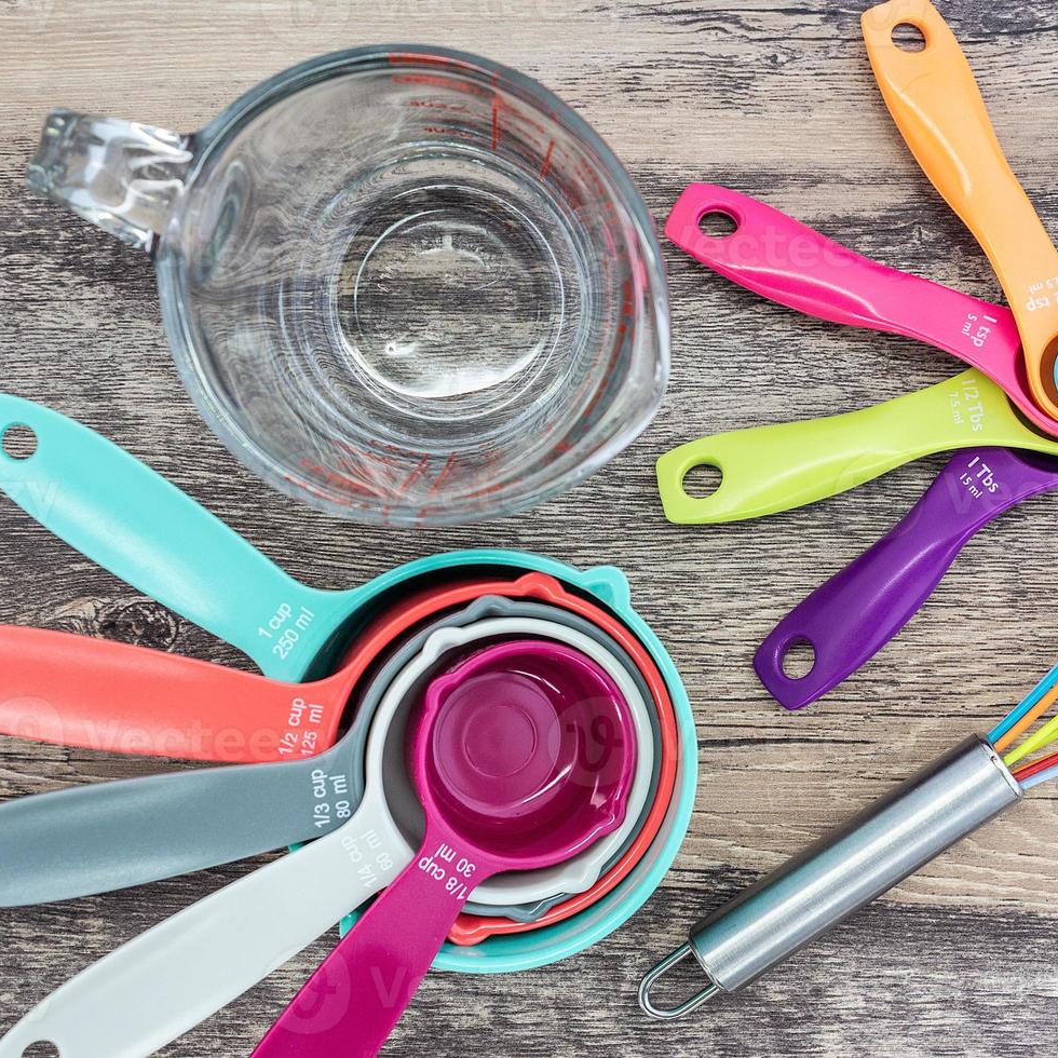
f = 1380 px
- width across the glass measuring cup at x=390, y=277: 4 inches
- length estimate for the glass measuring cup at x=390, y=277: 6 inches
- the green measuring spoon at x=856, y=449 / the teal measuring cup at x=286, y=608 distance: 5 inches
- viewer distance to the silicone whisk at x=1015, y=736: 13 inches
